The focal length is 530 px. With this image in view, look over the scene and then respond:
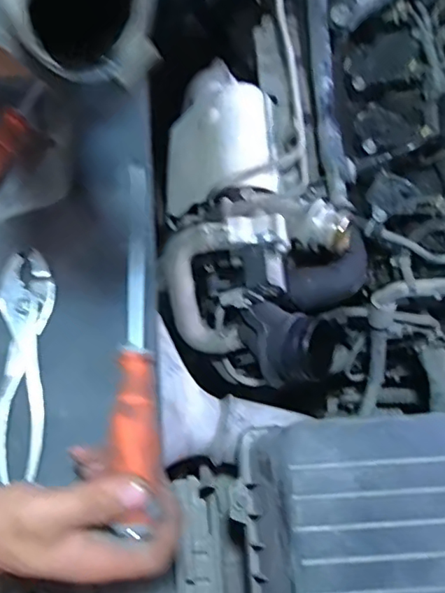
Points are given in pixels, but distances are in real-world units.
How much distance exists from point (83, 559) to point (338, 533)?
16.3 cm

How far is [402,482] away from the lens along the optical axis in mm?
350

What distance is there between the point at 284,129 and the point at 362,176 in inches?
4.41

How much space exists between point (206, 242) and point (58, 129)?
172 millimetres

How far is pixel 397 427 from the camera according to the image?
37.0 centimetres

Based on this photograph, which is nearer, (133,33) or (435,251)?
(133,33)

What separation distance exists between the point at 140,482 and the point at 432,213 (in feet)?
1.45

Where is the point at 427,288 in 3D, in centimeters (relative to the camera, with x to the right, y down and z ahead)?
(19.7, -0.6, 52.4)

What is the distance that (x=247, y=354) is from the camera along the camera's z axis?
57.2cm

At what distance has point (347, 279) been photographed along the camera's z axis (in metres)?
0.56

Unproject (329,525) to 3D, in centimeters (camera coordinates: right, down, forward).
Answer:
(7.0, 15.0, 33.6)

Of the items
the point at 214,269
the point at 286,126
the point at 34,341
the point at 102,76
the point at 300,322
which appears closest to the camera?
the point at 102,76

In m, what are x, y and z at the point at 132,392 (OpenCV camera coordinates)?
(-0.057, 0.061, 0.326)

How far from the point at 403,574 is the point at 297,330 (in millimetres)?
244

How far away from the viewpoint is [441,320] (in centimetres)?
61.3

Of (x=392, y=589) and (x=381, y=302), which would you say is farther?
(x=381, y=302)

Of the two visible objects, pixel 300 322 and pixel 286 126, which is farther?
pixel 286 126

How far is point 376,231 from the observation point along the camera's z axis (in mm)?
589

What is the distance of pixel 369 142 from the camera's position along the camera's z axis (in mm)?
621

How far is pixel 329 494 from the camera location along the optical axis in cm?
34.4

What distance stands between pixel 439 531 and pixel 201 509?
0.18m

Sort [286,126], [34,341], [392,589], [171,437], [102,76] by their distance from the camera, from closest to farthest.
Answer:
[102,76] → [392,589] → [34,341] → [171,437] → [286,126]

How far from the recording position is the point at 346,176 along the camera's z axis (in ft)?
1.99
